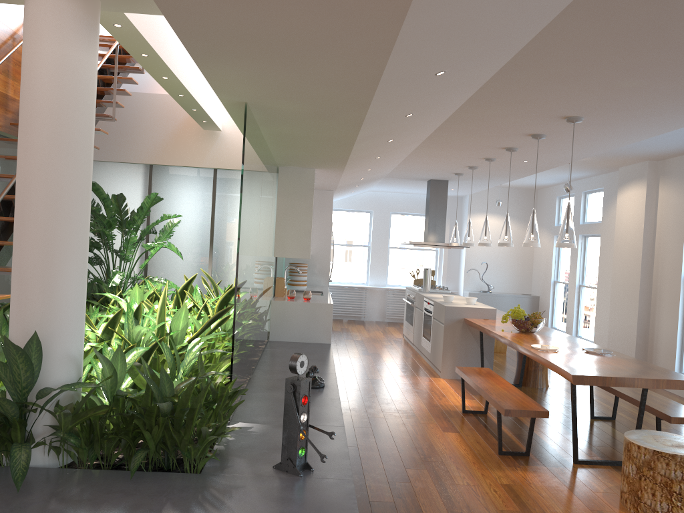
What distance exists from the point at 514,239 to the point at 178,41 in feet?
26.4

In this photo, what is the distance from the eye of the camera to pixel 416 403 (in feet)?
18.4

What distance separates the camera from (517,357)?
266 inches

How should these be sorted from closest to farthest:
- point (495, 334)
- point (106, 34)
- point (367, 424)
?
point (367, 424), point (495, 334), point (106, 34)

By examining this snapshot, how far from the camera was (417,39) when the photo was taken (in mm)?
2375

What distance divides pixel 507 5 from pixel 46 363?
2506 mm

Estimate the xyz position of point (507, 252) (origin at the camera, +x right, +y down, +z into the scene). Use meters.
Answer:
(3.13, -0.07, 11.16)

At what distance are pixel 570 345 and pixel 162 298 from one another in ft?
11.3

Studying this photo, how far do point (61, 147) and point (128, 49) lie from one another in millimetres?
1631

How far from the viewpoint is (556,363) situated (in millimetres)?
4238

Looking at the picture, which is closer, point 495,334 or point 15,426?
point 15,426

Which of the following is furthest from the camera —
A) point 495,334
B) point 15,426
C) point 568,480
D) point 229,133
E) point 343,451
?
point 229,133

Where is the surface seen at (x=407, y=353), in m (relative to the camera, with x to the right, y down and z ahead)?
(0.91, 1.35, 8.24)

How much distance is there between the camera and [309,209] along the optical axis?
6.44 meters

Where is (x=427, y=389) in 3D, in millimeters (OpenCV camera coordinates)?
(889, 1391, 6185)

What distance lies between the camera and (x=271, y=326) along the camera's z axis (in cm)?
645

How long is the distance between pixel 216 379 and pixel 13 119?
3297mm

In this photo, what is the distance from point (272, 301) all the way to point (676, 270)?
4606 millimetres

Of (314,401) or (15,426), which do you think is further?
(314,401)

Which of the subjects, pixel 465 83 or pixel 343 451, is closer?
pixel 343 451

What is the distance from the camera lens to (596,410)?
574 centimetres

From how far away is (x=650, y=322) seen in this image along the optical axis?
23.7 ft

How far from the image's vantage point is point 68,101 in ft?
8.93
